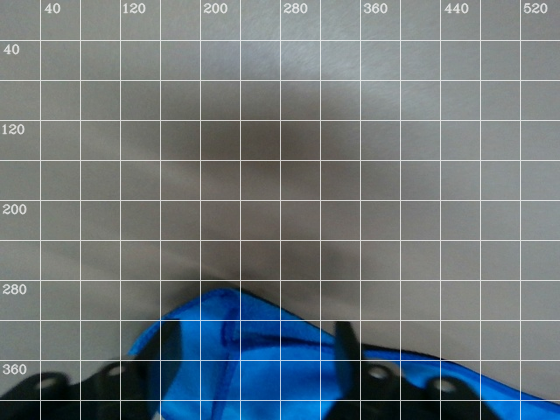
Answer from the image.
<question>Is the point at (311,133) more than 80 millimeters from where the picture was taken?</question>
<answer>Yes.</answer>
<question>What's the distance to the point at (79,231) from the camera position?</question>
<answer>193 millimeters.</answer>
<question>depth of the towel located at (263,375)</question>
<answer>205 millimeters.</answer>
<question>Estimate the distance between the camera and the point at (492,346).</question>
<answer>210 millimeters.</answer>
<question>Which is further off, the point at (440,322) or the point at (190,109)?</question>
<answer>The point at (440,322).</answer>
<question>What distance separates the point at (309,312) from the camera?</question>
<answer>205 millimeters.</answer>
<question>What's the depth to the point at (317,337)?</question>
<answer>196 millimeters.</answer>
